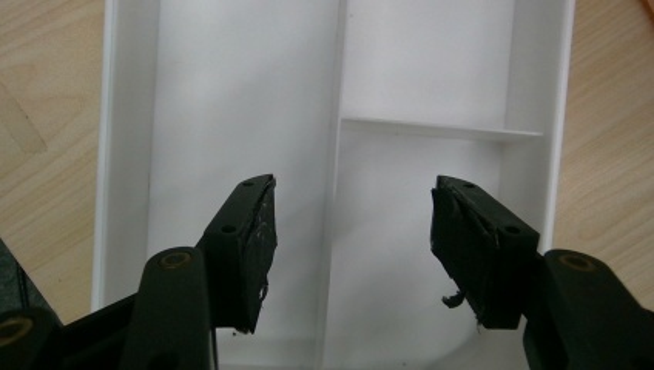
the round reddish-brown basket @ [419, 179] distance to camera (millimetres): Round reddish-brown basket not found
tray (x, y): [247, 93]
